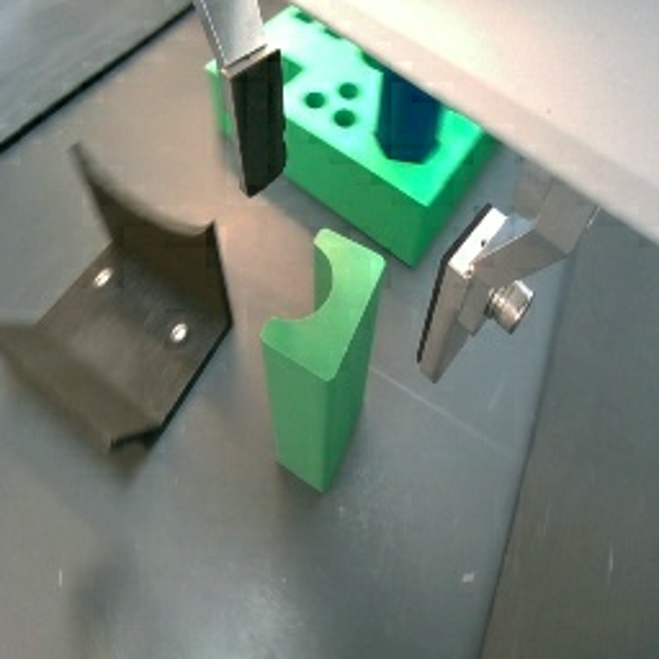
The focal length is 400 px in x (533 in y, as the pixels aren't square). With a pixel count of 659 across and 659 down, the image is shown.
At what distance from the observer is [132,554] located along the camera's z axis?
0.225 meters

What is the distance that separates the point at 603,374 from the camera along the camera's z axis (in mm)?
242

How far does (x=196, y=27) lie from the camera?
1.641 ft

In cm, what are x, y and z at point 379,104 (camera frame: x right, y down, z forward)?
(4.4, -12.8, 30.2)

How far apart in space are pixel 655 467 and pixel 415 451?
12.0 cm

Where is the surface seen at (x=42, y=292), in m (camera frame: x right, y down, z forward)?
(-0.216, -0.022, 0.308)

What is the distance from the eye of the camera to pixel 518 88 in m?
0.066

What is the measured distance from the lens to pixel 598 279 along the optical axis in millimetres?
292

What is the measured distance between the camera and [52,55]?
0.414 metres

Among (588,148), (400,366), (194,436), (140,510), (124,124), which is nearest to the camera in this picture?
(588,148)

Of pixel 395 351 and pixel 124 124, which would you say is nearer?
pixel 395 351

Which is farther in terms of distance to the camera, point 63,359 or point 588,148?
point 63,359

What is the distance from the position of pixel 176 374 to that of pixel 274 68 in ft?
0.596

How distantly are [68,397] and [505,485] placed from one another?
264 millimetres

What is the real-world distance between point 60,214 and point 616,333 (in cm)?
43.2

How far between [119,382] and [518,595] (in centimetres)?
25.5

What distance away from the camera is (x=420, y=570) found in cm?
22.4

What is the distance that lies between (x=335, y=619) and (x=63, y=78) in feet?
1.532

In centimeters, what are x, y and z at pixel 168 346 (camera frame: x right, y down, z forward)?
(-10.7, 0.9, 27.9)

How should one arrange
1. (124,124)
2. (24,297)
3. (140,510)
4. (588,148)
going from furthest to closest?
(124,124), (24,297), (140,510), (588,148)

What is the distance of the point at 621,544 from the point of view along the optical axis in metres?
0.185

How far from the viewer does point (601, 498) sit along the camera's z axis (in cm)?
20.2

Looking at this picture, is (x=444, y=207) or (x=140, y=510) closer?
(x=140, y=510)
